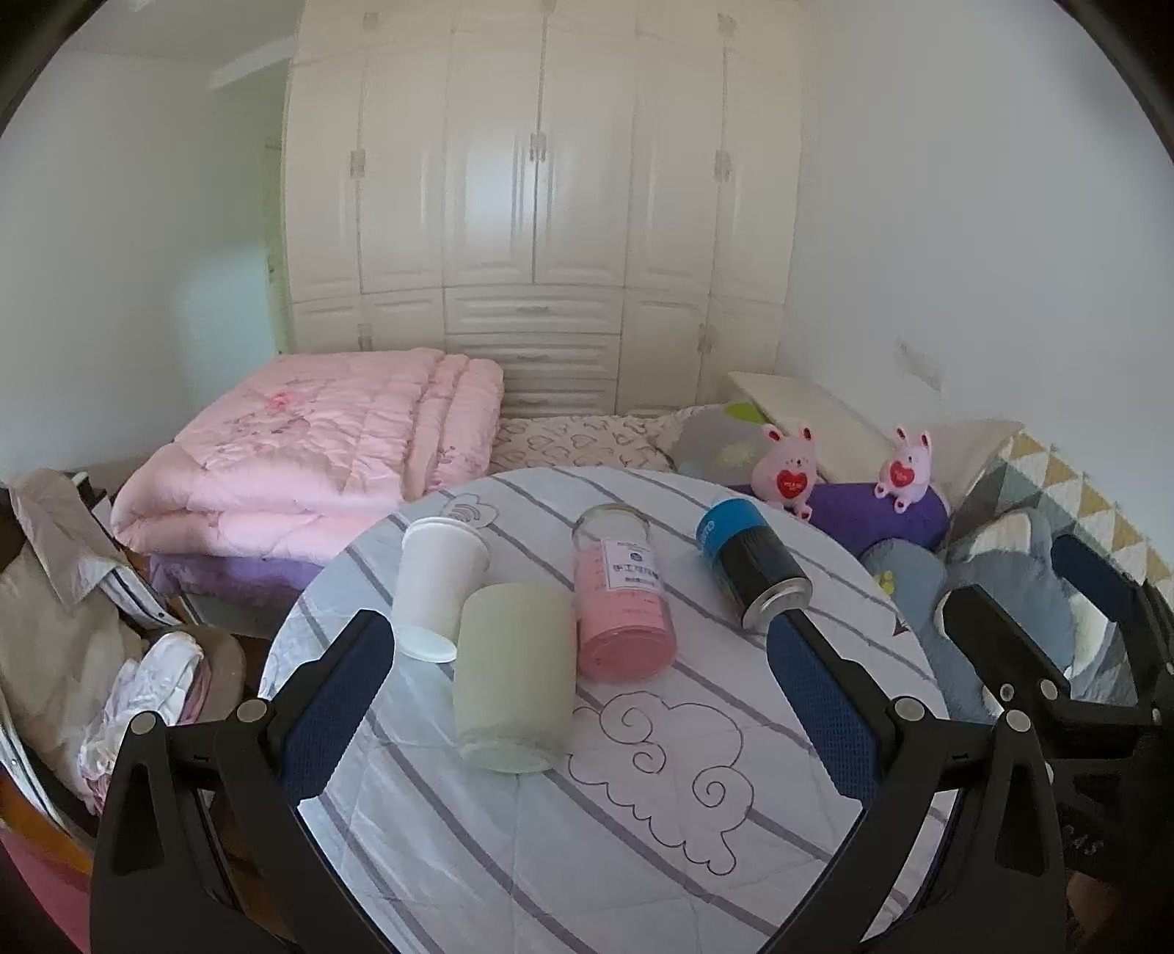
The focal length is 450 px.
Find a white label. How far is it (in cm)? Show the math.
Position in the image: (629, 561)
Edge pixels: (605, 563), (658, 569)
Size in the image = √((658 - 605)² + (569 - 563)²) = 53 px
Real size ≈ 3.9 cm
Depth = focal length × real size / size in the image = 450 × 3.9 / 53 = 33.1 cm
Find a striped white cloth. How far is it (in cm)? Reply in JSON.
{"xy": [690, 816], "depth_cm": 20.5}
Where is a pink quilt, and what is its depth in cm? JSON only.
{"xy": [315, 448], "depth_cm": 86.2}
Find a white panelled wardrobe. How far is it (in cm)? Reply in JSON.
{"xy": [560, 190], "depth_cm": 158.7}
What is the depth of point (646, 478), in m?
0.522
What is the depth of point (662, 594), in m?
0.299
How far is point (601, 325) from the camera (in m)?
1.901
